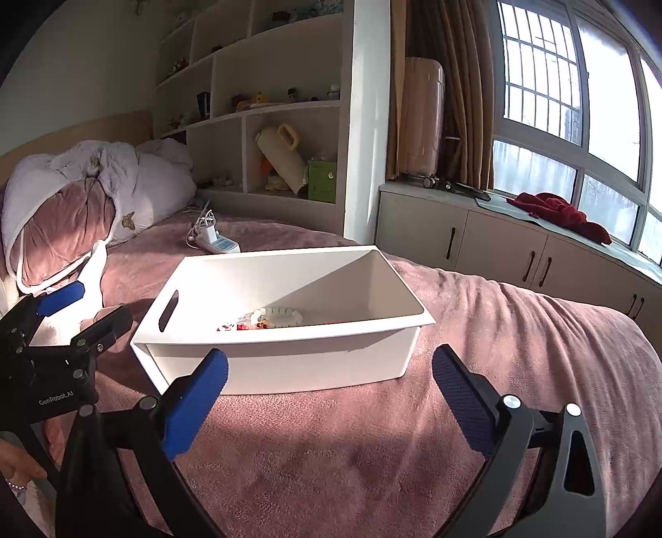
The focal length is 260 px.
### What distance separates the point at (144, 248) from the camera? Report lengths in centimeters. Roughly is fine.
59

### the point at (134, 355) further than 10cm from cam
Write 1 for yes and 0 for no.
1

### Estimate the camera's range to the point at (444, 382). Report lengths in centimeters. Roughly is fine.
10

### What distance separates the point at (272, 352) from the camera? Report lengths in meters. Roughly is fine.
0.22

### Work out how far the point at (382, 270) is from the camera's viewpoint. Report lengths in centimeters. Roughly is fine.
35

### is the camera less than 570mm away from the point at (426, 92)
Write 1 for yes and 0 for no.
0

